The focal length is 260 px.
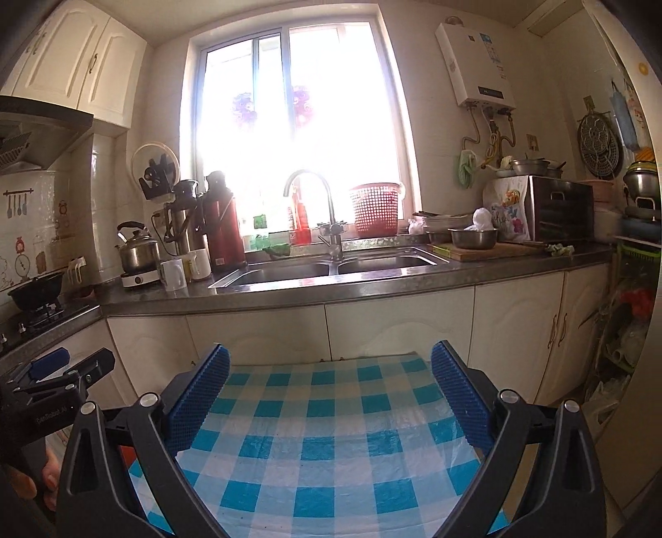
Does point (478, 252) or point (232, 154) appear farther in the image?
point (232, 154)

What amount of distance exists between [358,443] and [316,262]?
72.8 centimetres

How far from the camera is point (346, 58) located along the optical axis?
1031mm

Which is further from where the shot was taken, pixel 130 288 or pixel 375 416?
pixel 130 288

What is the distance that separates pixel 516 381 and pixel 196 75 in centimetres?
219.2

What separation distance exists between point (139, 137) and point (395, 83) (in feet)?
4.651

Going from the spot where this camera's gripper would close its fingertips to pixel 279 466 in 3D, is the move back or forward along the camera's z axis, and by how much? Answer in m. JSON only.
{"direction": "forward", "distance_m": 0.188}

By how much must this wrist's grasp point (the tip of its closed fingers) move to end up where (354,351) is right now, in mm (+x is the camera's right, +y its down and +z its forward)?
(57, 168, 520)

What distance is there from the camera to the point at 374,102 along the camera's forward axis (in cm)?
109.3

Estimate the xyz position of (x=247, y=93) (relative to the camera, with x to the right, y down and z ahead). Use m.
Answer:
(-0.467, -0.991, 1.085)

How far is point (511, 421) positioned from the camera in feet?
0.176

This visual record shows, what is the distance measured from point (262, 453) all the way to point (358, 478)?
169 mm

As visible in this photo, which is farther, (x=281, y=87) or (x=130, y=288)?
(x=281, y=87)

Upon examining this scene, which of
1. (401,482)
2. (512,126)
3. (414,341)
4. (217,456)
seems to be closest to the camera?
(401,482)

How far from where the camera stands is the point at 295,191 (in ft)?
3.758

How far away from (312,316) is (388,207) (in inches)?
24.16

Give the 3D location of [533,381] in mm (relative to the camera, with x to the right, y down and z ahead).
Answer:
(771, 410, 684)

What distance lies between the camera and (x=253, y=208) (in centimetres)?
118.1

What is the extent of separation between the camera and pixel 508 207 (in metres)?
0.815

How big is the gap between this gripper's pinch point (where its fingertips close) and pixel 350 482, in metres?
0.308

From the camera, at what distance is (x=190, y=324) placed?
641 mm

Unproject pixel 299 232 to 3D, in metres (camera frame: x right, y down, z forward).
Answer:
(-0.153, -0.191, 1.154)

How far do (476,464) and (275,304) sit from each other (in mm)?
539

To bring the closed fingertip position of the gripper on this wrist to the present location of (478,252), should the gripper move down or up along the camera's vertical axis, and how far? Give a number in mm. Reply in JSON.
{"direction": "up", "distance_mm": 103}

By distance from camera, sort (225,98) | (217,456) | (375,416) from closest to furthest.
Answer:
(217,456), (375,416), (225,98)

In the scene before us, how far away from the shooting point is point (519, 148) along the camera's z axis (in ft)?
3.101

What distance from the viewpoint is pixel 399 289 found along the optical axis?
23.23 inches
